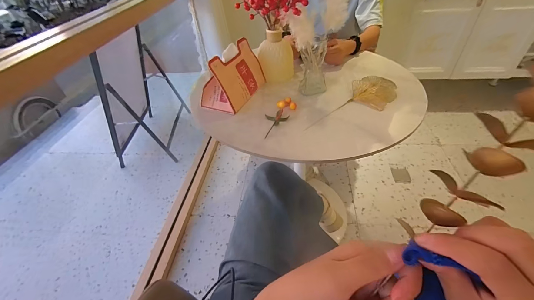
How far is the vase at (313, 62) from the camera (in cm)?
68.7
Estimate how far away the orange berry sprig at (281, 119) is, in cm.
62.8
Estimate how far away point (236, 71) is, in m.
0.65
